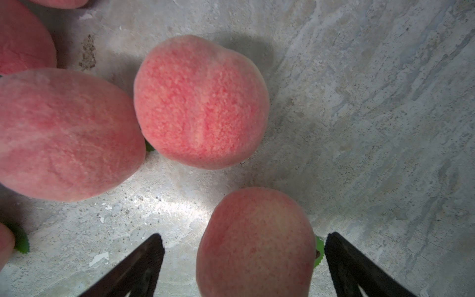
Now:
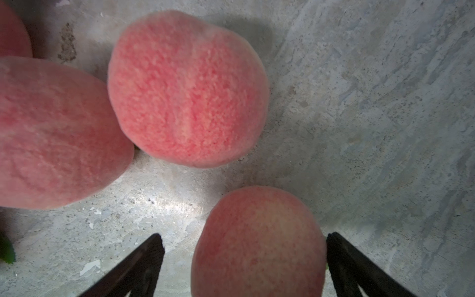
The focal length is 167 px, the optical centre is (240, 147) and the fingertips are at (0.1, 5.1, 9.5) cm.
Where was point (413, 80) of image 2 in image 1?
[399, 96]
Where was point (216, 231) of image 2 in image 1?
[221, 225]
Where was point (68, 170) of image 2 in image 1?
[93, 168]
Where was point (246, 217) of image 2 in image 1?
[247, 213]
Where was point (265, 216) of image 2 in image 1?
[263, 213]
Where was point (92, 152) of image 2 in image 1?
[113, 152]
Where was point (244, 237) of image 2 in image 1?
[244, 229]
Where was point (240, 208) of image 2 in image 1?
[241, 205]
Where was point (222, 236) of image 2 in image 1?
[226, 229]
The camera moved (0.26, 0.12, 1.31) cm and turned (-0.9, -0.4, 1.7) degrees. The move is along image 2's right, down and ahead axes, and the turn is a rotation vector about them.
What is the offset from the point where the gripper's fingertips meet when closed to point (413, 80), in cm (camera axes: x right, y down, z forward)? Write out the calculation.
In image 1: (399, 96)
Lens distortion: small
With the camera's turn undone = (399, 96) rotated by (0.9, 0.4, -1.7) degrees = (400, 88)
Disparity in x = 400 - 413 = -13 px
Pixels from centre = 400 - 240 = 160 px
Depth = (focal length * move right - pixels from centre * move ahead) / disparity = (167 * 0.26 - 160 * 1.31) / (-13) = (43.42 - 209.6) / (-13) = -166.18 / (-13) = 12.8 cm
Right of the camera: about 13.3 cm
Down from the camera: about -4.8 cm
Offset = (right, down, depth) - fingertips = (13.3, -4.8, 12.8) - (0.1, 5.1, 9.5) = (13.2, -9.9, 3.3) cm
Would the fingertips close on that exact spot? no
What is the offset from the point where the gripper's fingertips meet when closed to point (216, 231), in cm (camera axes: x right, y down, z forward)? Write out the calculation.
In image 1: (221, 225)
Lens distortion: small
With the camera's turn undone = (221, 225) rotated by (0.9, 0.4, -1.7) degrees = (225, 222)
Disparity in x = 225 - 216 = 9 px, too small to triangulate
Estimated depth: about 8.3 cm
Right of the camera: about -1.2 cm
Down from the camera: about 3.9 cm
Offset = (right, down, depth) - fingertips = (-1.2, 3.9, 8.3) - (0.1, 5.1, 9.5) = (-1.3, -1.2, -1.2) cm
Would the fingertips close on that exact spot? maybe
